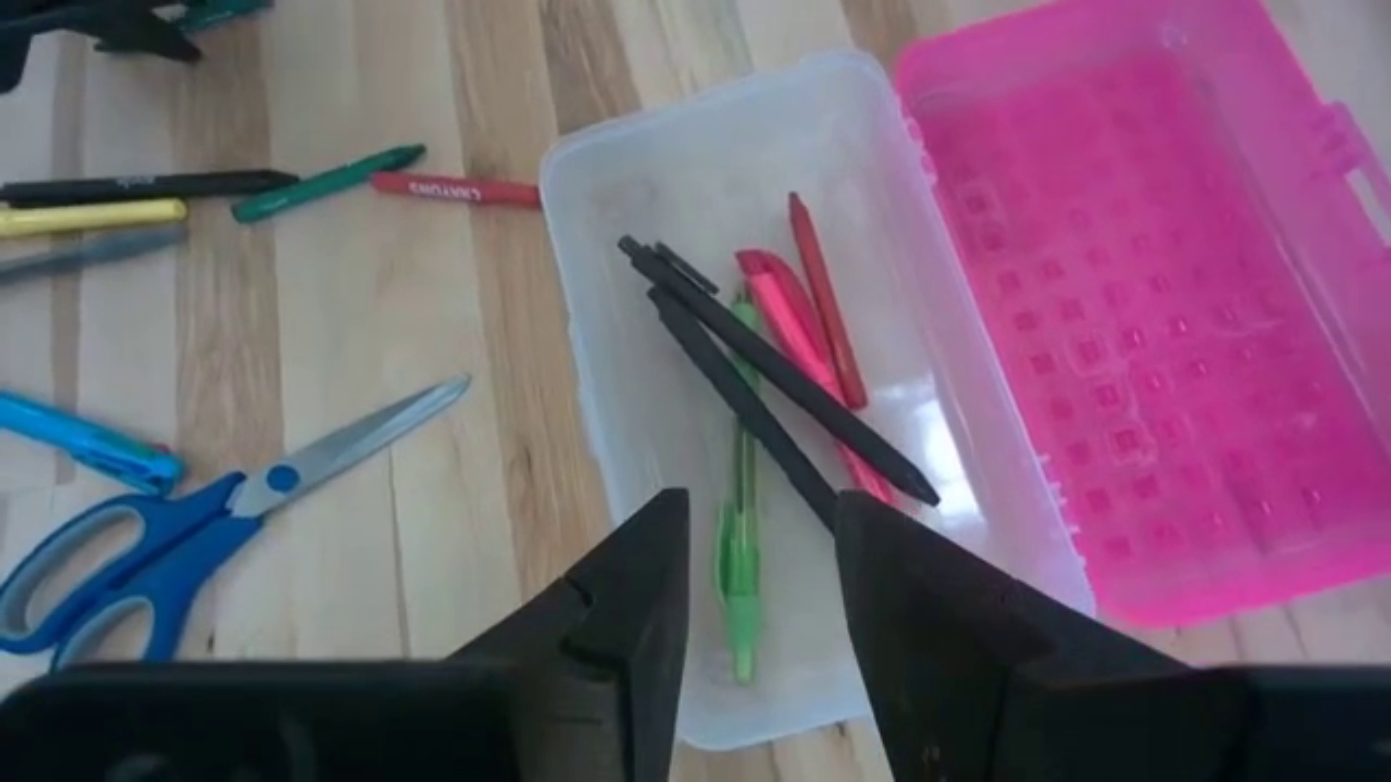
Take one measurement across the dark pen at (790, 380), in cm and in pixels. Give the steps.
Real span ≈ 14.4 cm
Endpoints: (623, 240), (936, 502)
Apparent span = √((936 - 623)² + (502 - 240)²) = 408 px
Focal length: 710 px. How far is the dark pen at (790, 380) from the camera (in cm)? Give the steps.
Distance from the camera = focal length × real span / apparent span = 710 × 14.4 / 408 = 25.1 cm
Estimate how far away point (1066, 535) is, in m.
0.205
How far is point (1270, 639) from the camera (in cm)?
23.0
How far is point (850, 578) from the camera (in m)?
0.098
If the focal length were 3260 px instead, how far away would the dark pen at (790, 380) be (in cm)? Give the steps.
Distance from the camera = focal length × real span / apparent span = 3260 × 14.4 / 408 = 115.1 cm
